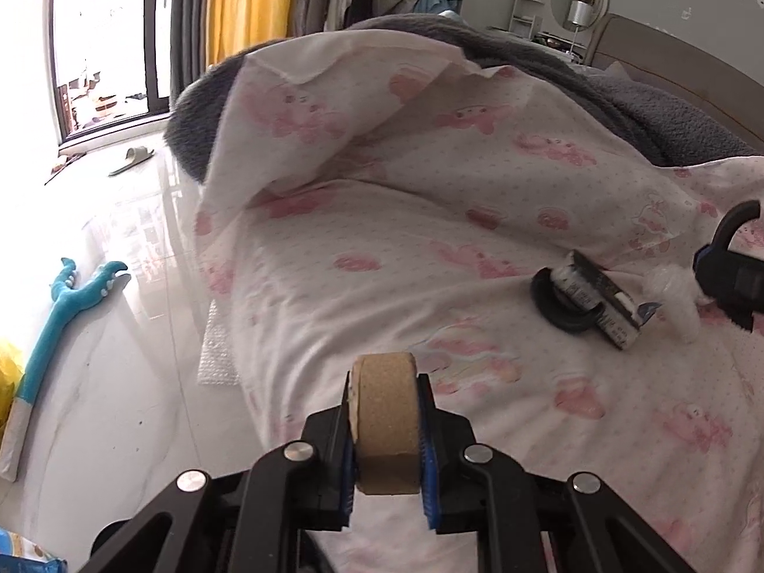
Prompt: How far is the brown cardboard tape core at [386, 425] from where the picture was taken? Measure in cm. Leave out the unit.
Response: 8.9

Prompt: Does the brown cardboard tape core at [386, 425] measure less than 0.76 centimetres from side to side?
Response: no

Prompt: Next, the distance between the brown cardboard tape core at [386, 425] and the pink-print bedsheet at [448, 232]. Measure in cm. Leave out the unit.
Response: 21.4

